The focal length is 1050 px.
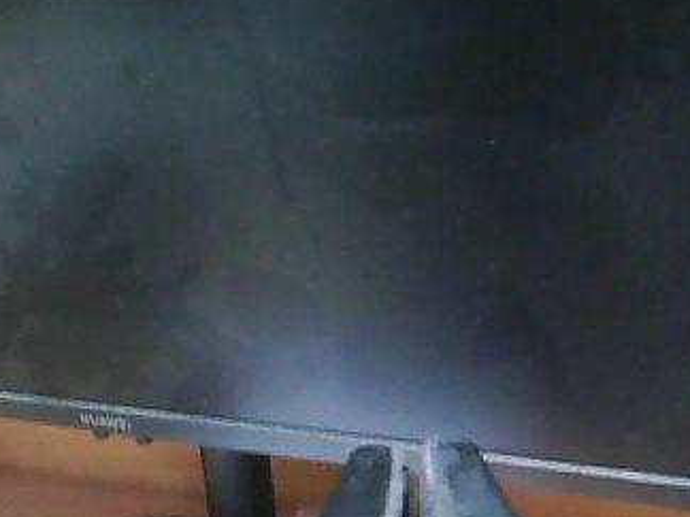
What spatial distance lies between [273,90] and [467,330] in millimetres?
115

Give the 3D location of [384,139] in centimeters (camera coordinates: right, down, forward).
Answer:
(1.5, -4.4, 38.2)

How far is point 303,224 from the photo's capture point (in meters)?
0.404

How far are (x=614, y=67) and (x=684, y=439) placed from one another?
138 millimetres

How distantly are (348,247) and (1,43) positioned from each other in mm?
160

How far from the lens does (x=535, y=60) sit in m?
0.353

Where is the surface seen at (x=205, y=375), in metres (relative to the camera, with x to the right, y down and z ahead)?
(-0.058, 0.049, 0.445)

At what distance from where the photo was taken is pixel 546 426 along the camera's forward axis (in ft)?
1.299

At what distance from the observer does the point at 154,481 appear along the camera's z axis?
2.328 ft

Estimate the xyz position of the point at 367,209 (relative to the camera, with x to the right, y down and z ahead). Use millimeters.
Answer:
(9, -18, 393)

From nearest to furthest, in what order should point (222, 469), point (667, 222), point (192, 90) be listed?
point (667, 222), point (192, 90), point (222, 469)

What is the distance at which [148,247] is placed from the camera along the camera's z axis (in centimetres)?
43.4

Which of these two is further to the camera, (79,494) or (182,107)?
(79,494)

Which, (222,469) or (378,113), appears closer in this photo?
(378,113)

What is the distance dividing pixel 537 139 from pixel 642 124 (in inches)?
1.40

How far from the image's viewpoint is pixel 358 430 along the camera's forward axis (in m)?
0.427

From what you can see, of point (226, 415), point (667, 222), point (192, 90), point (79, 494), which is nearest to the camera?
point (667, 222)

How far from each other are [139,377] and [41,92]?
0.125m

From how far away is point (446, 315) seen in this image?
39.6 cm

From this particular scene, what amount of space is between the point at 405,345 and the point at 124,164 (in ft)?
0.436

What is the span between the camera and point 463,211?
38.0 centimetres

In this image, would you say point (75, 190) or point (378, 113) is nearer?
point (378, 113)

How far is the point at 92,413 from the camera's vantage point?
1.546 ft
